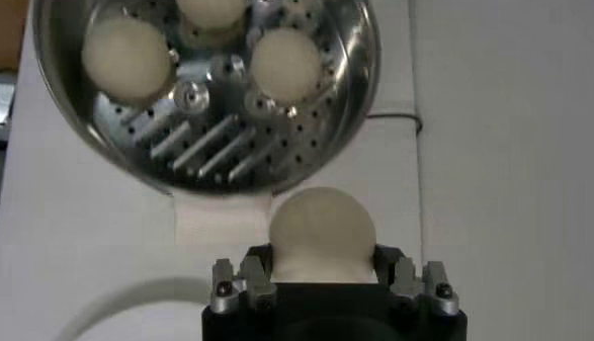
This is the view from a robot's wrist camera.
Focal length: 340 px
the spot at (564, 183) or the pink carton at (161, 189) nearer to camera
can't see any pink carton

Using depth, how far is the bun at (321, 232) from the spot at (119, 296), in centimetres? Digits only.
35.6

